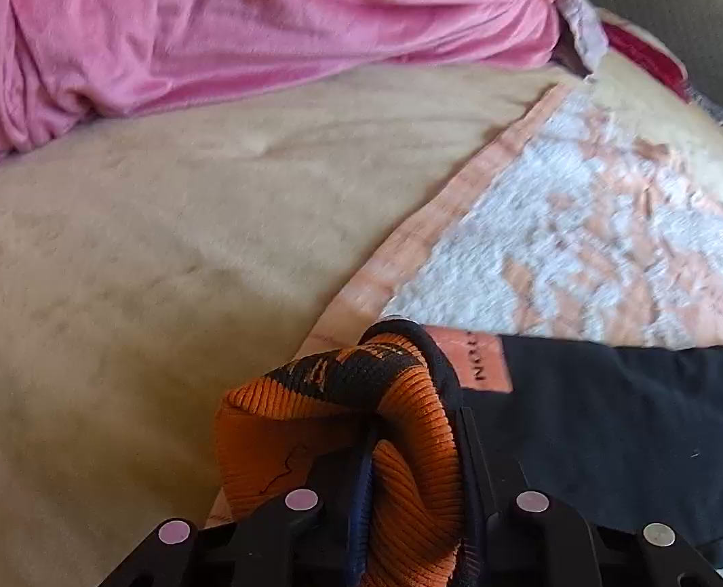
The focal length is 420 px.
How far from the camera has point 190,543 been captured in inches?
2.48

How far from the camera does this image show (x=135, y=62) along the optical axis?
0.658 feet

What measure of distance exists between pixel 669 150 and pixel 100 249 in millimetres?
596

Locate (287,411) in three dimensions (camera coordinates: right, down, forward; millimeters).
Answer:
(-20, 30, 105)

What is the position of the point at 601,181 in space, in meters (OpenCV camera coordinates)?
(0.212, -0.105, 0.321)

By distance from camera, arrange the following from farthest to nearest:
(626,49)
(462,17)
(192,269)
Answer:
(626,49), (462,17), (192,269)

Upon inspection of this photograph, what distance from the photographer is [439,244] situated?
0.21 metres

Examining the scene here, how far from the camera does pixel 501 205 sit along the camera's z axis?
24.4 centimetres

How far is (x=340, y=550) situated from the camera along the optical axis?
2.54 inches

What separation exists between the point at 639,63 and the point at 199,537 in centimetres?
157.4

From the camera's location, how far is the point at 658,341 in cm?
21.0

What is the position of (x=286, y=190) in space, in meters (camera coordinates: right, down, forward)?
(-0.040, -0.054, 0.216)

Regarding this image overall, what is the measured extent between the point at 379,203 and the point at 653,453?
0.631 ft

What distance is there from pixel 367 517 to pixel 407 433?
0.02 m

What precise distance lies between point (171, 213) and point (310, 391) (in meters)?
0.13

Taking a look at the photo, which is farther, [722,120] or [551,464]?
[722,120]

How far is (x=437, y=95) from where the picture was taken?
338mm

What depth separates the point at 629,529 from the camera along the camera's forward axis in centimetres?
12.5

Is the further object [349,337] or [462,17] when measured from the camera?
[462,17]

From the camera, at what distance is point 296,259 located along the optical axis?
187 mm

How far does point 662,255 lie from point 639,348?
0.13m

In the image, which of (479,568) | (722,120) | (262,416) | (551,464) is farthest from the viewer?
(722,120)

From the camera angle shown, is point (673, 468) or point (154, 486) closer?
point (154, 486)
